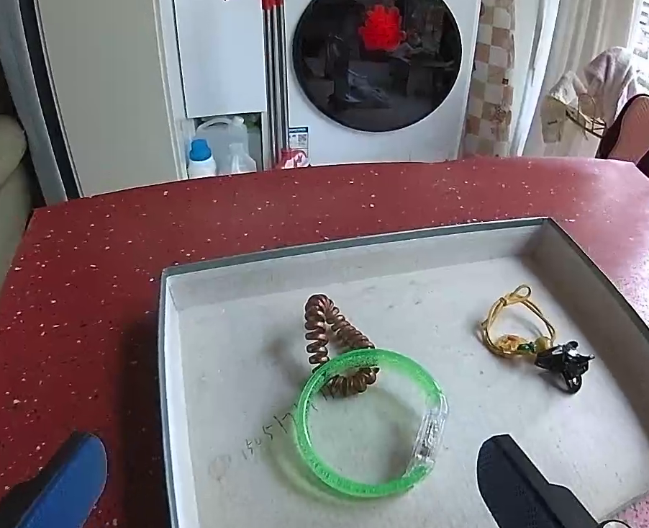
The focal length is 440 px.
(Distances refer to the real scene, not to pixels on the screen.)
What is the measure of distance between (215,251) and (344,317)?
11.7cm

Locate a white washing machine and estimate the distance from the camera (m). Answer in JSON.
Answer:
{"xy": [378, 54], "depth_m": 1.153}

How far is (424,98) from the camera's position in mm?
1265

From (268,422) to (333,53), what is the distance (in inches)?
44.72

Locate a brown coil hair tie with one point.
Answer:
(328, 331)

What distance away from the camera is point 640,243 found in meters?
0.372

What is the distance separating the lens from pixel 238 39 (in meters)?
1.102

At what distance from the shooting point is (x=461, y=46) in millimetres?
1172

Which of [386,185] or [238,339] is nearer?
[238,339]

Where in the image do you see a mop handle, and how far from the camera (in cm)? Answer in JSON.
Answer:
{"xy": [278, 54], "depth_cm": 95.6}

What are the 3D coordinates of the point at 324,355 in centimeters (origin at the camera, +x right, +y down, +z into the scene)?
(0.0, 4.8, 23.1)

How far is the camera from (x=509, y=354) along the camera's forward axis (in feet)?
0.828

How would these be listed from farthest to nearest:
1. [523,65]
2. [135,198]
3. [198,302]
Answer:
1. [523,65]
2. [135,198]
3. [198,302]

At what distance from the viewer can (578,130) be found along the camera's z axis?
968 millimetres

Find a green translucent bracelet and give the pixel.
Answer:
(357, 488)

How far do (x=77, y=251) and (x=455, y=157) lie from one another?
131.5 centimetres

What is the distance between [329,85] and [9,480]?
3.964ft

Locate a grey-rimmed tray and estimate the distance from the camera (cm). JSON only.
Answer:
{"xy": [170, 392], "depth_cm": 19.9}

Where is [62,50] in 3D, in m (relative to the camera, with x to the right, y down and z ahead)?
(-0.534, -0.469, 0.740)

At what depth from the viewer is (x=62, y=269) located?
0.312 m

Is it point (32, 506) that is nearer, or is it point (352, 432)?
point (32, 506)

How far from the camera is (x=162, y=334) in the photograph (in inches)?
8.60

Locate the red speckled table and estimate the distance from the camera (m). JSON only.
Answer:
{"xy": [55, 320], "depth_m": 0.270}
